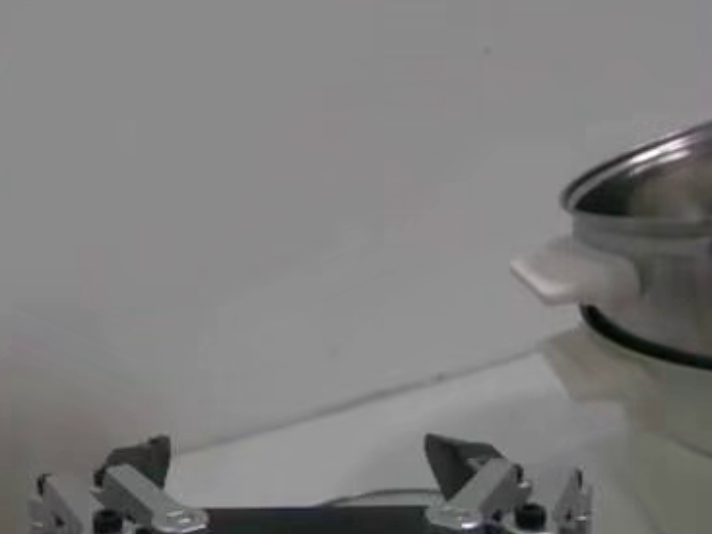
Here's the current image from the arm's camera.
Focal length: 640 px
Q1. Is point (501, 441) further away from the camera than point (559, 272)?
A1. Yes.

Q2. What's the depth of point (189, 259) in this frame? Reply in plain English.
A2. The depth is 69.5cm.

Q3. If I'm looking through this camera, how far away is point (699, 350)? Reply in plain English.
A3. 31.9cm or so.

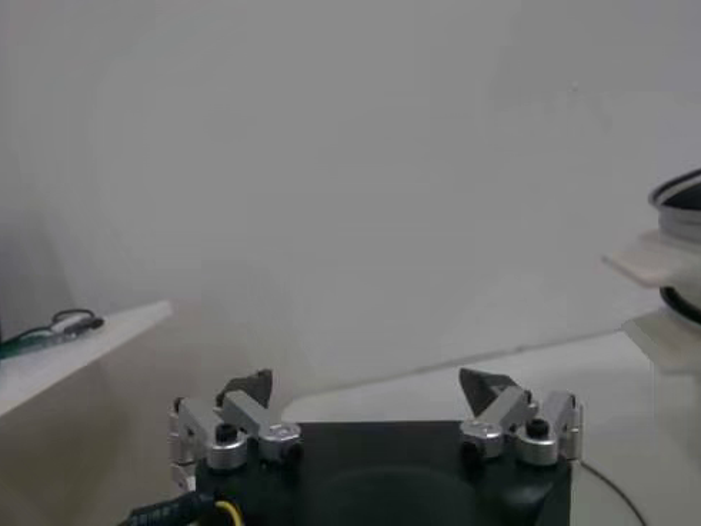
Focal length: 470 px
Q4. Is point (2, 478) further away from the camera than point (473, 189)?
A4. Yes.

Q5. What's the depth of point (668, 202) in this frame? Reply in plain English.
A5. The depth is 36.2cm.

Q6. If I'm looking through this camera, how far away is point (593, 356)? Reply in plain English.
A6. 59.0cm or so.

